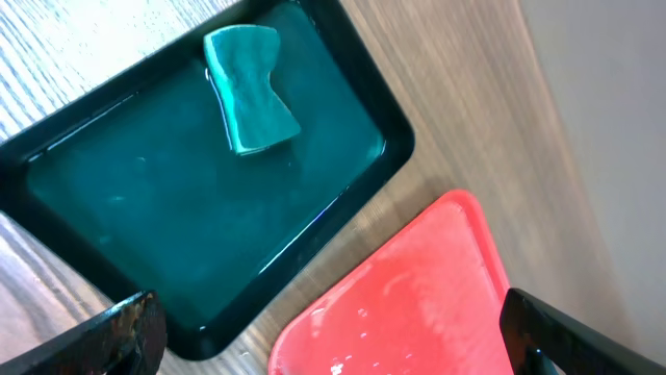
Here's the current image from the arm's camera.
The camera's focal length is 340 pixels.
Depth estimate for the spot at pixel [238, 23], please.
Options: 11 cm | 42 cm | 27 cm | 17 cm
27 cm
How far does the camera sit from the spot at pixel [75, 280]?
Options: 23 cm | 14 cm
23 cm
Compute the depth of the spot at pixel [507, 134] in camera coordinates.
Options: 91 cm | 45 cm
45 cm
